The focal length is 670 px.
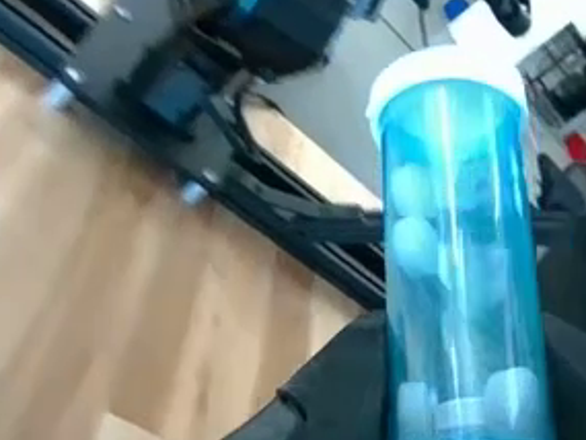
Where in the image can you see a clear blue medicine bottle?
(455,245)

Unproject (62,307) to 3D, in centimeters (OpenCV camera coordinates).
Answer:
(-11.7, 4.5, 36.8)

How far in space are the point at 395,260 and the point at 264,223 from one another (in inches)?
16.94

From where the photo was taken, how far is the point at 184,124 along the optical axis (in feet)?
1.59

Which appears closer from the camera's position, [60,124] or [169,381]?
[169,381]

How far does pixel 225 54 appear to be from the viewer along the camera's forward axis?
0.45 meters

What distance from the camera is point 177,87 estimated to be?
0.46 metres

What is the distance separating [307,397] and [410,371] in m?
0.02

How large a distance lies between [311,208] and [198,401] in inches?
7.43

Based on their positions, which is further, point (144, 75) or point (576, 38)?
point (576, 38)

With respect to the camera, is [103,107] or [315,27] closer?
[315,27]

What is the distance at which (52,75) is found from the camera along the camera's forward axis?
0.46 metres

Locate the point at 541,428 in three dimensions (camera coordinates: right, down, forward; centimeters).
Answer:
(3.2, 2.7, 8.3)

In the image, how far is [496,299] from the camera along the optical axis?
0.09 m

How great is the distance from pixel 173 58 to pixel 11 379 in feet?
0.75

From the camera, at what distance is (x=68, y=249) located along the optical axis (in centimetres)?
39.3

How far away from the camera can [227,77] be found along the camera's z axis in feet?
1.53

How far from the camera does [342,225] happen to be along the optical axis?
527 mm
